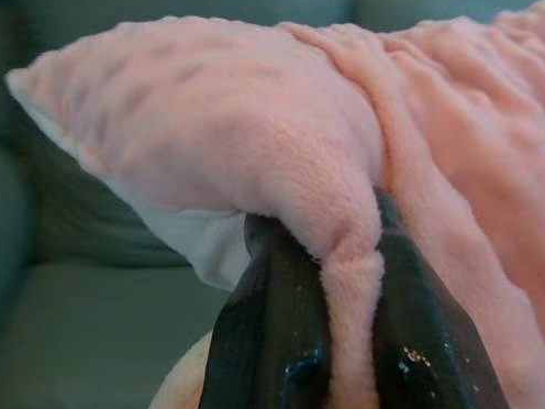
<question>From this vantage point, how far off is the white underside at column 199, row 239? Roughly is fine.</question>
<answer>5 in</answer>
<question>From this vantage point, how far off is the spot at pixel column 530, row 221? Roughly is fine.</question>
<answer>4 in</answer>
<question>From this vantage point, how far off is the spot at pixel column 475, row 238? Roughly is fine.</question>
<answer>4 in</answer>
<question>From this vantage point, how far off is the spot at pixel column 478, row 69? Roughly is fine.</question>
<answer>5 in</answer>
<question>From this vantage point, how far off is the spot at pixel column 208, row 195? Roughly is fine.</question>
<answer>4 in</answer>
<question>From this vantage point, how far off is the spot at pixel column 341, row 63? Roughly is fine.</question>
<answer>5 in</answer>
